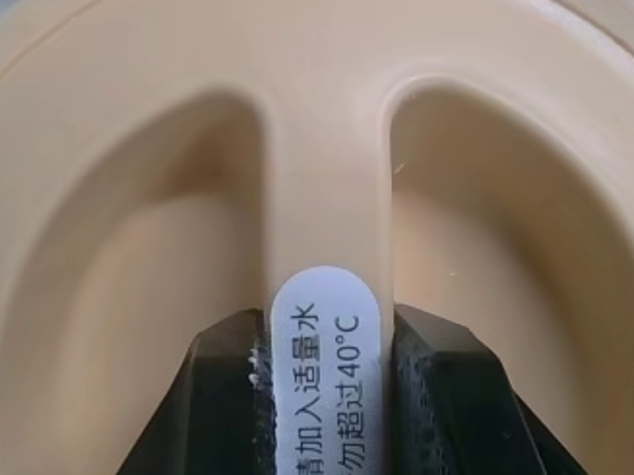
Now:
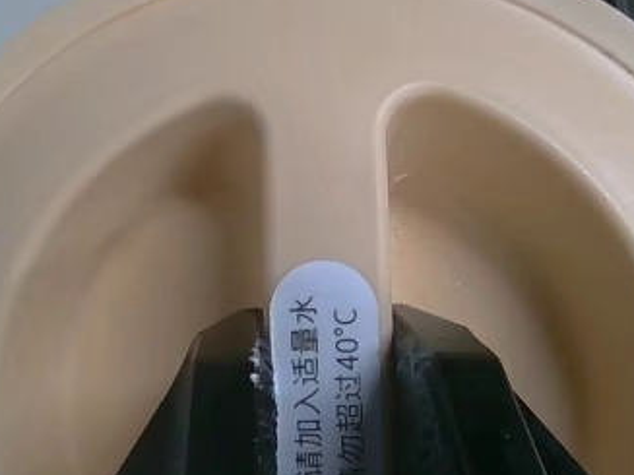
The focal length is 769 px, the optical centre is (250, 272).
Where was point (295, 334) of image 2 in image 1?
moved
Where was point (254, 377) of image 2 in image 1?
on the gripper
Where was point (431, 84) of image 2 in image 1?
moved
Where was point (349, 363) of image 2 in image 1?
moved
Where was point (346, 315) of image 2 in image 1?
moved
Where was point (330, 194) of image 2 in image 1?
moved
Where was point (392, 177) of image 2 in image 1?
moved
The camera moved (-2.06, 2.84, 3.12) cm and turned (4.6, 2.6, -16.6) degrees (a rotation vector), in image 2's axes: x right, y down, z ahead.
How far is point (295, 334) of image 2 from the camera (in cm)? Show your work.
Same point in image 1: it moved, so can't triangulate
Estimated depth ≈ 9.0 cm
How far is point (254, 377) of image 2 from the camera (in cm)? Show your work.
Same point in image 1: it moves with the camera, so can't triangulate
Estimated depth ≈ 7.5 cm
